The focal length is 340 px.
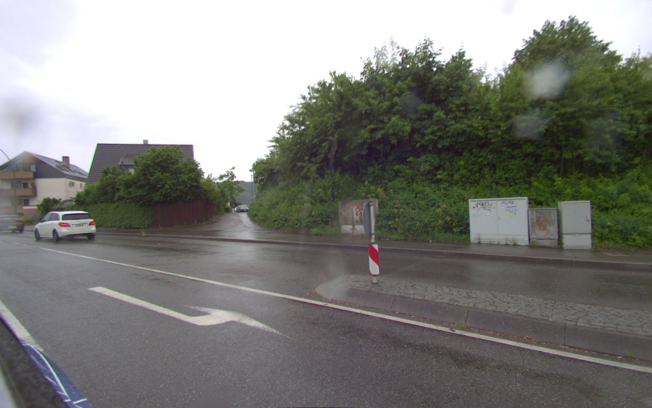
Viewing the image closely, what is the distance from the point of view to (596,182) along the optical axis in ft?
41.6

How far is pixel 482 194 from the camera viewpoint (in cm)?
1419

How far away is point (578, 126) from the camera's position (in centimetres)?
1291

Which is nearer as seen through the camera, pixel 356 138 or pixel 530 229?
pixel 530 229

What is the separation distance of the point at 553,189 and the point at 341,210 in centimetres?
854

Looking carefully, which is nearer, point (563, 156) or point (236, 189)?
point (563, 156)

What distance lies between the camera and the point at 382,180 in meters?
16.6

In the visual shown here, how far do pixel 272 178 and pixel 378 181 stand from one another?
1615cm

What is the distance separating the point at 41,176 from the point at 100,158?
27.7 m

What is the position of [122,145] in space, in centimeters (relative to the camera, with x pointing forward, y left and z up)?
(3949, 2312, 646)

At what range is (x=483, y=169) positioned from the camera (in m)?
15.2

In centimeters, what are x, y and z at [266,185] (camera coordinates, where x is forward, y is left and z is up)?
(3151, 505, 154)

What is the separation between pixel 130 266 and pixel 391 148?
482 inches

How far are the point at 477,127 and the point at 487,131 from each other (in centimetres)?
48

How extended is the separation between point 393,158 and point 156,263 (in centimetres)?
1154

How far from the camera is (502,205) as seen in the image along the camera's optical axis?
37.8 ft

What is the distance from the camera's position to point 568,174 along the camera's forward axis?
1466 centimetres

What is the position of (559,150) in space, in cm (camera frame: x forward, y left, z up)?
(1391, -981, 211)

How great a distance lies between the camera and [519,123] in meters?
13.3

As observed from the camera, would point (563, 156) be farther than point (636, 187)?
Yes

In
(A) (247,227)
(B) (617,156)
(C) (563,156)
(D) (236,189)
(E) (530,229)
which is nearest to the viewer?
(E) (530,229)

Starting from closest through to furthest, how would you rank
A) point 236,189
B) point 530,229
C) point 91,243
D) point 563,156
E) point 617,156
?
point 530,229, point 617,156, point 563,156, point 91,243, point 236,189

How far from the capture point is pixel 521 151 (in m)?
14.1
